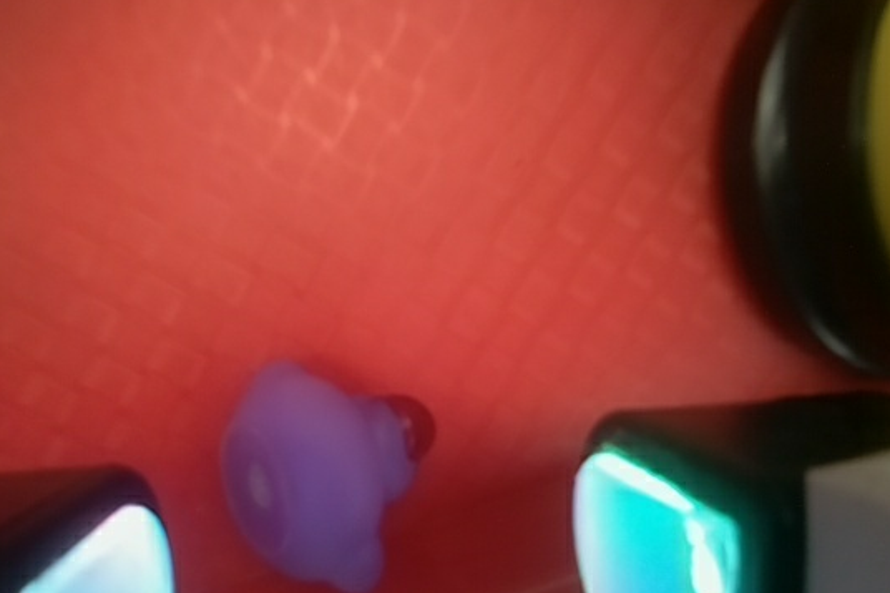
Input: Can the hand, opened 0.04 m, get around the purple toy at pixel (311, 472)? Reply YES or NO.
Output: YES
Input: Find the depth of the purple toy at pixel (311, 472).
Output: approximately 7.4 cm
